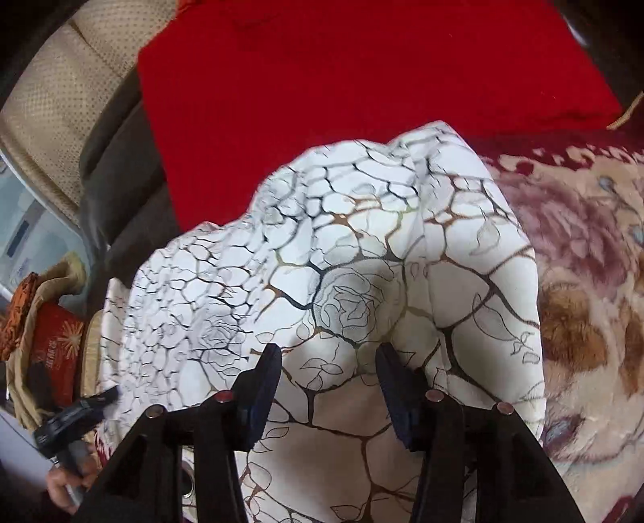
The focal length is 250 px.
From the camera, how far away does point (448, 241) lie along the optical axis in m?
0.11

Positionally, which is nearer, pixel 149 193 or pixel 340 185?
pixel 340 185

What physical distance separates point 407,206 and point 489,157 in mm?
145

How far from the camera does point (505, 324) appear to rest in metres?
0.08

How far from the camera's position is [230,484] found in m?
0.04

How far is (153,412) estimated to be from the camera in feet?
0.20

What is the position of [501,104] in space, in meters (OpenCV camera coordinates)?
(0.232, -0.235, 0.198)

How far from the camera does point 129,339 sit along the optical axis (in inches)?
9.60

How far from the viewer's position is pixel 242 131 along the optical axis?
288 millimetres

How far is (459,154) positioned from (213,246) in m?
0.24

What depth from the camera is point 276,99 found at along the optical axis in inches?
10.50

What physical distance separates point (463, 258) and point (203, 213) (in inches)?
14.52

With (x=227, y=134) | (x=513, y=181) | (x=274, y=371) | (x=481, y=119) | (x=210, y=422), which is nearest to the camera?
(x=210, y=422)

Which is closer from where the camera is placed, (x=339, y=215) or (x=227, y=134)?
(x=339, y=215)

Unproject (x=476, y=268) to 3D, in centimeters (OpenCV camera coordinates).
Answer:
(6.8, -0.6, 9.7)

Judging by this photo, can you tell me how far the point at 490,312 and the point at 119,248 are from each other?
732 mm

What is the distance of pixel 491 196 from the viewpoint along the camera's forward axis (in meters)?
0.11

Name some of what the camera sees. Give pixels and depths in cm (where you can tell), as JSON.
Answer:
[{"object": "red box", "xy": [56, 342]}, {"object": "red cloth", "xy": [342, 81], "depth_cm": 24.3}, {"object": "beige mesh cushion", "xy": [60, 101]}]
